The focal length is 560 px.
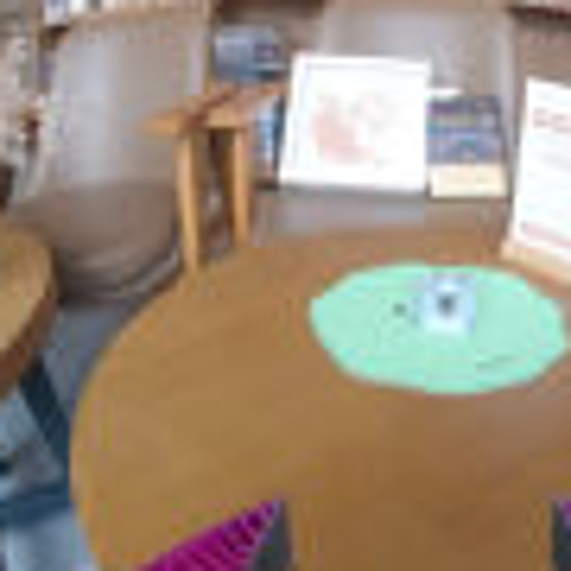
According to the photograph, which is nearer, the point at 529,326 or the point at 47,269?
the point at 529,326

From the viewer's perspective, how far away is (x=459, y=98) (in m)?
1.079

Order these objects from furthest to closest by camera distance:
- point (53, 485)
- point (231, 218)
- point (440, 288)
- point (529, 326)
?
point (231, 218) → point (53, 485) → point (440, 288) → point (529, 326)

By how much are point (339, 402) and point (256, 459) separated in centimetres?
8.6

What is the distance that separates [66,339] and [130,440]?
122.4cm

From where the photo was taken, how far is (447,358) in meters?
0.478

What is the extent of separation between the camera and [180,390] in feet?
1.561

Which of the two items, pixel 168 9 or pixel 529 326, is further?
pixel 168 9

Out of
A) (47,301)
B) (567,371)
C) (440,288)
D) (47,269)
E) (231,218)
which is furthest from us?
(231,218)

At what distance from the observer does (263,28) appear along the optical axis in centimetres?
200.1

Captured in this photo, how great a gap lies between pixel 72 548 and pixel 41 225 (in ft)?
2.104

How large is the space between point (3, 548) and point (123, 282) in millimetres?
579

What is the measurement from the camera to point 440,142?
1.074 meters

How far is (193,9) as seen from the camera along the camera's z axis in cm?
120.7

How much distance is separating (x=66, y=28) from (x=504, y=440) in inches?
101.20

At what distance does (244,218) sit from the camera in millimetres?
1080

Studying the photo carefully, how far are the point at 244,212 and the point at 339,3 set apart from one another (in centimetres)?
54.0

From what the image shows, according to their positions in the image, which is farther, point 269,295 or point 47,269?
point 47,269

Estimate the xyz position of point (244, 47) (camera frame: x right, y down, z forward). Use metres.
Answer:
(-0.198, -0.906, 2.010)

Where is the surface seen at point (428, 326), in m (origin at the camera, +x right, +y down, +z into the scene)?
(0.135, 0.039, 0.518)

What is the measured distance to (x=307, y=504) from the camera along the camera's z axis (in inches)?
14.17

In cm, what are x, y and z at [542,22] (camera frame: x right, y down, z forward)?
(100.2, -111.6, 194.1)

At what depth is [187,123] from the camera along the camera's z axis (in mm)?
917
